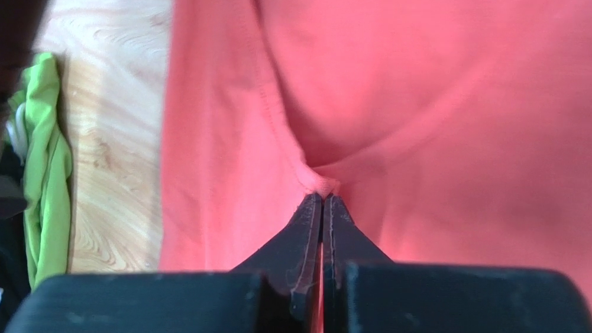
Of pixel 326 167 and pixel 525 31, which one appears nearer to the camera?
pixel 525 31

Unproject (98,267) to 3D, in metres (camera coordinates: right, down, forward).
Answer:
(-0.170, 0.087, 0.341)

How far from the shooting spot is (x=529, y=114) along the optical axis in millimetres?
130

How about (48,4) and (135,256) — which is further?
(135,256)

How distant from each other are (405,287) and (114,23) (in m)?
0.33

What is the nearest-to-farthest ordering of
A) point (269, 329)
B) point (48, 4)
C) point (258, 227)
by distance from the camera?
1. point (269, 329)
2. point (48, 4)
3. point (258, 227)

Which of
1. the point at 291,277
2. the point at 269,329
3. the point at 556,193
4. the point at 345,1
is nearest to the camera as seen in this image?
the point at 269,329

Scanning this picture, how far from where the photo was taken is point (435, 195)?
0.15 meters

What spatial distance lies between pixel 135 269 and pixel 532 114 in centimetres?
29.0

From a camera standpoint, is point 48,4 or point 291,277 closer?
point 291,277

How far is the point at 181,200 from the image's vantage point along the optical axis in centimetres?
25.6

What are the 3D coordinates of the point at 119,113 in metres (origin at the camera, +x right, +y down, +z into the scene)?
(-0.136, -0.041, 0.303)

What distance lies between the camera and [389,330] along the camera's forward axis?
0.100ft

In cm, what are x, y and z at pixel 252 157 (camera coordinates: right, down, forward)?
(-2.4, -0.5, 21.4)

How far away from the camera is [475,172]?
0.468 feet

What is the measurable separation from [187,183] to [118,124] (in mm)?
99

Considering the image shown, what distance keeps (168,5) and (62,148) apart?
0.589ft

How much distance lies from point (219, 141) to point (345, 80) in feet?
0.30

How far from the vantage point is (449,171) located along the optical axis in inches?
5.86

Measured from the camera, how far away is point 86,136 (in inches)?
13.39

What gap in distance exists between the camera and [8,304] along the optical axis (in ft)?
1.17

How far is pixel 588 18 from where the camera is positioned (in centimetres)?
11.6

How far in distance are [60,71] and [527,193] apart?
15.41 inches
